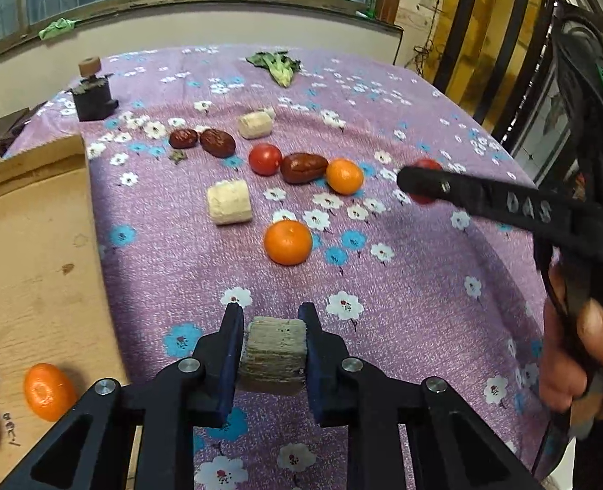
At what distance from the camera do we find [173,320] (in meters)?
0.158

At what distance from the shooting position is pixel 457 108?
0.568 m

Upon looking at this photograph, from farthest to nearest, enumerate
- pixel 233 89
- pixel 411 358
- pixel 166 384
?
pixel 233 89, pixel 411 358, pixel 166 384

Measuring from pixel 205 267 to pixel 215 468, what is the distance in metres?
0.131

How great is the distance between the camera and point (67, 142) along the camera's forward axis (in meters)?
0.195

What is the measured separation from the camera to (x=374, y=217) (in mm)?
254

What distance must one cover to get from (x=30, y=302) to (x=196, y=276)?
0.132m

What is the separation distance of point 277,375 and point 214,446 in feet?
0.246

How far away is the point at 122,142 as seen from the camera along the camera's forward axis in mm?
260

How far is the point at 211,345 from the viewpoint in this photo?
0.089 metres

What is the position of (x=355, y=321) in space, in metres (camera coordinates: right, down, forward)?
(0.037, 0.051, 0.184)

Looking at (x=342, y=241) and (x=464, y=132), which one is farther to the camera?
(x=464, y=132)

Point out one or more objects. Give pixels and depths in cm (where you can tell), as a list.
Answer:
- shallow cardboard tray [23,259]
- smaller tomato [265,160]: 24.7 cm

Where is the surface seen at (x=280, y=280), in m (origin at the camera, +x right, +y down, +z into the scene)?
(-0.014, 0.024, 0.193)

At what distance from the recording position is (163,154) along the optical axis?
25.8cm

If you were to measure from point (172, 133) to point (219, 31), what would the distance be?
1.139 meters

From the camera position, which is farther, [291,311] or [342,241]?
[342,241]

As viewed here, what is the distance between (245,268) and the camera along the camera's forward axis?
0.636ft
